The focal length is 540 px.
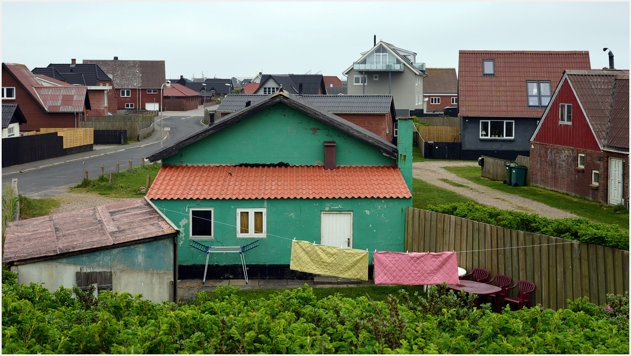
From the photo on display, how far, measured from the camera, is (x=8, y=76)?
158 ft

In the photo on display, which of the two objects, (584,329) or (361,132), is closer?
(584,329)

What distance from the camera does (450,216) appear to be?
559 inches

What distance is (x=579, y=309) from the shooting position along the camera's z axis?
902 centimetres

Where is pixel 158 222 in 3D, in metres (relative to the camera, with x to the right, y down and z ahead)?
(-3.57, 1.02, 12.30)

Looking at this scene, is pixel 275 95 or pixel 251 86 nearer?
pixel 275 95

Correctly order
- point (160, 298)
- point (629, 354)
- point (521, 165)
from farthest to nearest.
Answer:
point (521, 165)
point (160, 298)
point (629, 354)

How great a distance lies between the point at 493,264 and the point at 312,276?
5225 mm

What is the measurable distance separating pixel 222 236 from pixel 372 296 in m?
4.77

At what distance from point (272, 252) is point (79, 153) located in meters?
33.7

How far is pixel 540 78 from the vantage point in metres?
38.8

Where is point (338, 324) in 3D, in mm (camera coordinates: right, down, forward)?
(276, 1781, 6594)

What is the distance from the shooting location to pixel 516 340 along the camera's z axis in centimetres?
635

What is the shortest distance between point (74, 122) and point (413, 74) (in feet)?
130

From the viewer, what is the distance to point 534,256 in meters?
11.9

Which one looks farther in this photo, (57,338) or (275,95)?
(275,95)

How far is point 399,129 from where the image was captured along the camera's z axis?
1714 cm

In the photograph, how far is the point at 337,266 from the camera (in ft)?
46.3

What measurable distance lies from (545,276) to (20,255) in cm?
1075

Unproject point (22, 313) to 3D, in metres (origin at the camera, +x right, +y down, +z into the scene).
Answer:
(-3.72, 1.72, 6.87)

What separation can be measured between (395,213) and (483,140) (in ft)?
84.7

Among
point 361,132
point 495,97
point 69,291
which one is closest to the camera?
point 69,291

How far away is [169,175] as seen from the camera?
54.5 feet
